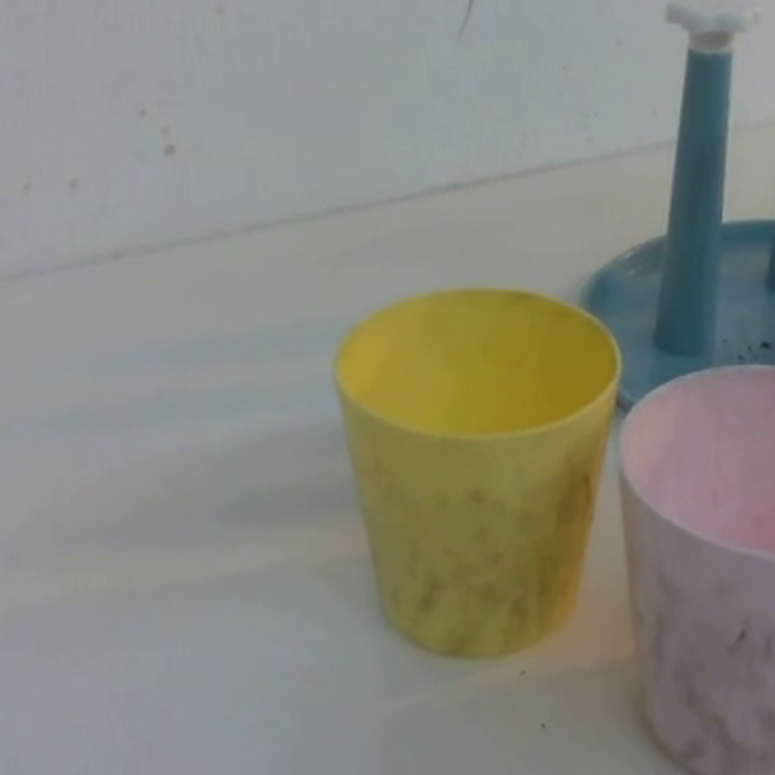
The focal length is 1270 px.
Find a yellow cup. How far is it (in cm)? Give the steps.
Pixel: (478, 393)
Opposite edges: (478, 290), (478, 655)
Apparent span = 655 - 290 = 365 px
True span: about 10.4 cm
Distance = focal length * true span / apparent span = 1270 * 10.4 / 365 = 36.2 cm
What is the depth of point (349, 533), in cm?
41.3
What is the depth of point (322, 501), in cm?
42.6
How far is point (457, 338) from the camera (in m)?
0.379
